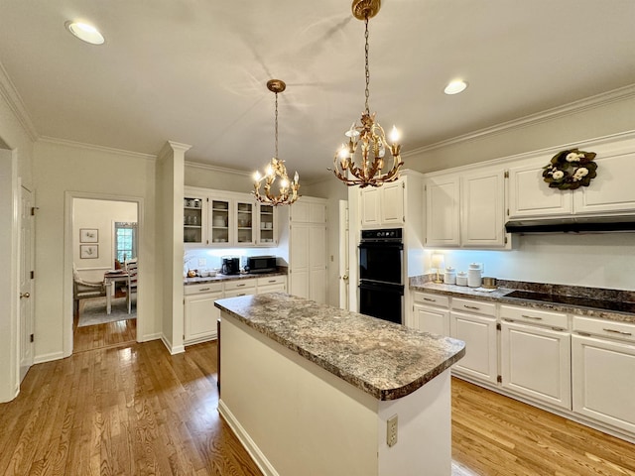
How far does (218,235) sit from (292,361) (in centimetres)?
336

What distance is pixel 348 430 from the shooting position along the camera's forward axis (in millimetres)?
1177

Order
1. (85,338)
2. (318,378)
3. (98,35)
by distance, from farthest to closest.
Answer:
(85,338)
(98,35)
(318,378)

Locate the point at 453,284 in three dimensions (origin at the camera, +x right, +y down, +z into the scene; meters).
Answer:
(1.59, 0.54, 3.21)

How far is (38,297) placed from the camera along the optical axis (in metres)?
3.28

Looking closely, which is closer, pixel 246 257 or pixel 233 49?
pixel 233 49

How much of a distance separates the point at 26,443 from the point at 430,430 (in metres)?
2.78

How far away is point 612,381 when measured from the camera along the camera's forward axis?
2014 mm

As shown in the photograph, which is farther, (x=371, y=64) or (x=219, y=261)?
(x=219, y=261)

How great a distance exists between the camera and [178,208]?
11.5 feet

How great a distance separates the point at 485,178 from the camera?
2885mm

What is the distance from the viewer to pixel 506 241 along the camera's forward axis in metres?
2.77

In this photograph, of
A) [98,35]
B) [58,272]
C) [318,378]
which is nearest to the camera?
[318,378]

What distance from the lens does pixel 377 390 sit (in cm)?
99

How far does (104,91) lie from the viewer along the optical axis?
2.31 metres

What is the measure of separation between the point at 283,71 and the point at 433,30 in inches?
40.4

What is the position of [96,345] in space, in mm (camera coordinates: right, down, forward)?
(-3048, 1486, 3812)

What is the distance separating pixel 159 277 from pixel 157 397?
1.88m

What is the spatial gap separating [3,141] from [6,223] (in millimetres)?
712

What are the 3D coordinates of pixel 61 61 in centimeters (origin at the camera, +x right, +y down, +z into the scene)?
(-180, -123, 194)

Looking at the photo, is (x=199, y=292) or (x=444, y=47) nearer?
(x=444, y=47)

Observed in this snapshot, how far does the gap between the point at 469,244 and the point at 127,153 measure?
453cm

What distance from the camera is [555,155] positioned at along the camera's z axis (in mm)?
2475
